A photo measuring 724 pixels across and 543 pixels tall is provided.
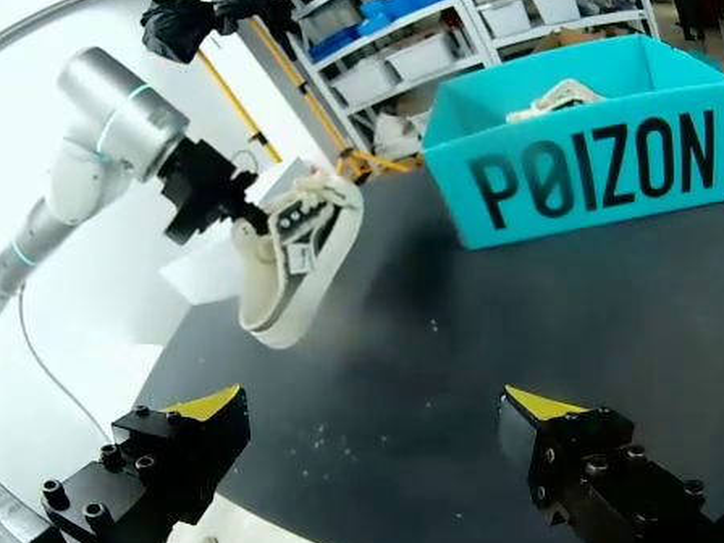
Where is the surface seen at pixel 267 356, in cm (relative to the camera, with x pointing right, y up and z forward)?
(-15.1, -13.4, 51.8)

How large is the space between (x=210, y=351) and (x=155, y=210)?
4.163 ft

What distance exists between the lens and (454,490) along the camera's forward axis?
0.24 metres

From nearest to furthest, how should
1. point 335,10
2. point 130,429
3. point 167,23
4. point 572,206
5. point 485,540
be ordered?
1. point 130,429
2. point 485,540
3. point 572,206
4. point 167,23
5. point 335,10

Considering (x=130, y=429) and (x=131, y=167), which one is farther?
(x=131, y=167)

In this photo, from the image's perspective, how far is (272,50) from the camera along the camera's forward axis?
182.9cm

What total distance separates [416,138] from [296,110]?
0.93 meters

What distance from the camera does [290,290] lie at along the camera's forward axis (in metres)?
0.36

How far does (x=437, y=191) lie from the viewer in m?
0.59

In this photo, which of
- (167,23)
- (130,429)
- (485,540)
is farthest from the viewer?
(167,23)

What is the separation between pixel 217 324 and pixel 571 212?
2.263 ft

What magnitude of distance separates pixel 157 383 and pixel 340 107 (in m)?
2.31

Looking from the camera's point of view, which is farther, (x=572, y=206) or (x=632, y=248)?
(x=572, y=206)

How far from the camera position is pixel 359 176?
2540 millimetres

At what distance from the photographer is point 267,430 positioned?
1.325ft

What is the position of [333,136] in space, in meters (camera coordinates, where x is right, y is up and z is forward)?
(-0.207, 0.962, 2.305)

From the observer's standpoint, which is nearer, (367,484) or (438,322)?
(367,484)

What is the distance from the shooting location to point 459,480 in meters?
0.24

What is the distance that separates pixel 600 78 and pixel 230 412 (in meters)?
0.66

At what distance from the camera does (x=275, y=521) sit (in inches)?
11.69

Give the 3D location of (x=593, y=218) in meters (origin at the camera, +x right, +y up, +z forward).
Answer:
(0.275, 0.064, 0.337)

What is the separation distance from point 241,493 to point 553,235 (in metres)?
0.51

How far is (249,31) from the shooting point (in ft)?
6.21
